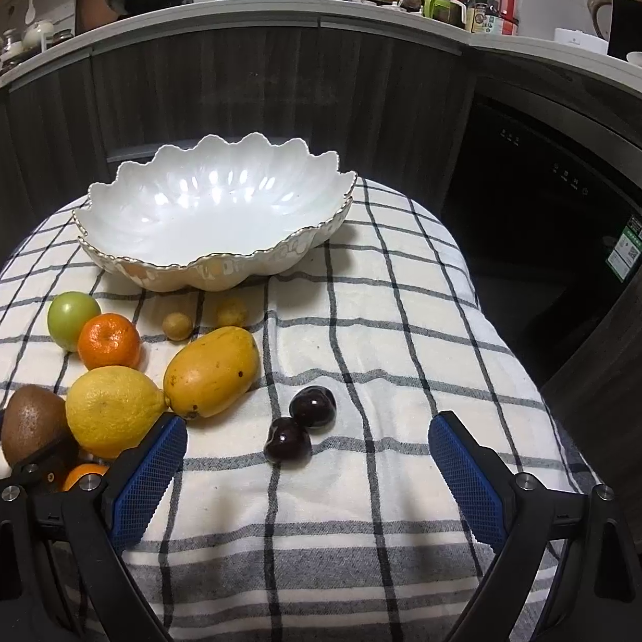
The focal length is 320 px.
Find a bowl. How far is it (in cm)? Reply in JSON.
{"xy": [211, 214], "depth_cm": 35.6}
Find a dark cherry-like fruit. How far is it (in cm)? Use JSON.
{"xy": [312, 405], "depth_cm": 18.6}
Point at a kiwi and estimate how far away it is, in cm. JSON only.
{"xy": [40, 407], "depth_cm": 13.5}
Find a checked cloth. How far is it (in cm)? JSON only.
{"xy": [355, 544], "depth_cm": 14.7}
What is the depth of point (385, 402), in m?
0.211
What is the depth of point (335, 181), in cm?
32.1
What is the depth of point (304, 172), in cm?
35.9
